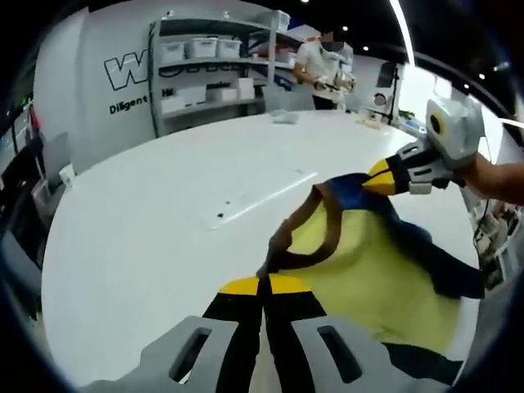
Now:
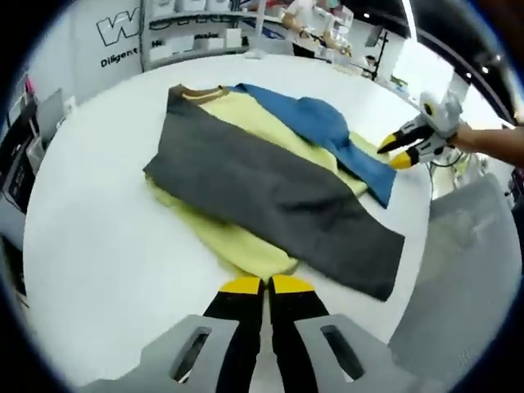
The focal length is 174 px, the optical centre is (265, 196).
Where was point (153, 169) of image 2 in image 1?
out of view
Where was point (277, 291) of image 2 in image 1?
on the gripper
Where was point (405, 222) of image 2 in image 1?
out of view
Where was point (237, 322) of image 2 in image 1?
on the gripper
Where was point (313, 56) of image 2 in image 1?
[332, 106]
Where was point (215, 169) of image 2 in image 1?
out of view
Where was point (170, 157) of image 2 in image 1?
out of view
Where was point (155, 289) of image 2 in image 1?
out of view
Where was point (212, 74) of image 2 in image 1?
[255, 165]
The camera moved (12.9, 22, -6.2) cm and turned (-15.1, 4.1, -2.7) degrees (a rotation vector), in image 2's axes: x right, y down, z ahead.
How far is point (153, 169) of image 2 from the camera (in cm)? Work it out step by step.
Match in image 1: out of view, so can't triangulate
Depth ~ 15.3 cm
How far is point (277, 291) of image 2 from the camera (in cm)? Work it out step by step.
Match in image 1: it moves with the camera, so can't triangulate
Depth ~ 8.2 cm
